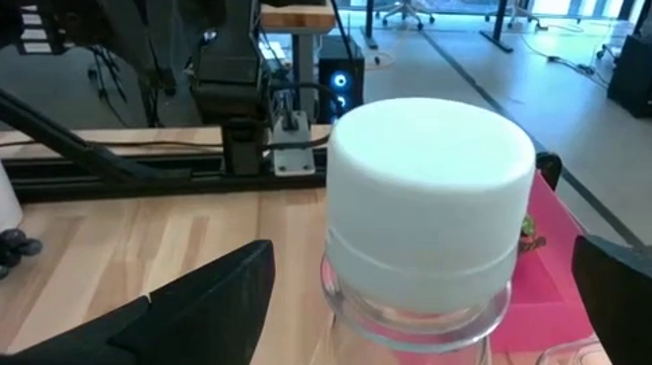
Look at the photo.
Q: camera image wise should i go up or down to be aiming at the white cap @ 429,159
A: up
